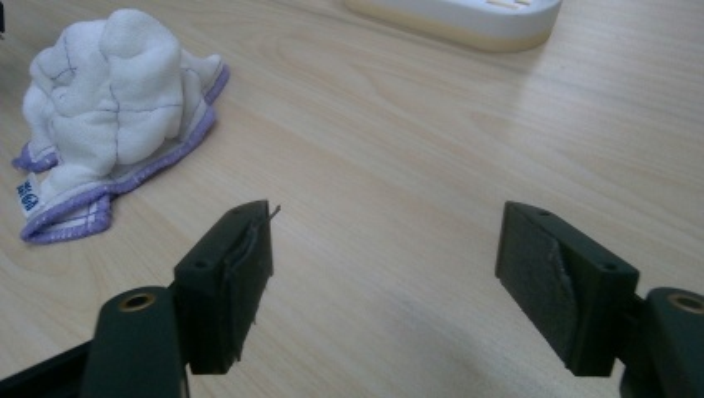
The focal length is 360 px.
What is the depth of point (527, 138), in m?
0.18
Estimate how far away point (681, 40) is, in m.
0.22
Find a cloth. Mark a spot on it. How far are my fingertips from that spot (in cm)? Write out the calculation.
Where the fingertips would meet: at (379, 220), depth ~ 11.2 cm
Cloth: at (112, 108), depth ~ 18.1 cm
Ahead = object depth - fingertip depth = 18.1 - 11.2 = 6.9 cm
Right of the fingertips ~ -13.0 cm
Down from the fingertips ~ -5.2 cm
Total distance = sqrt(ahead**2 + right**2 + down**2) = sqrt(6.9**2 + (-13.0)**2 + (-5.2)**2) = 15.6 cm
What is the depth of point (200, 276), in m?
0.06
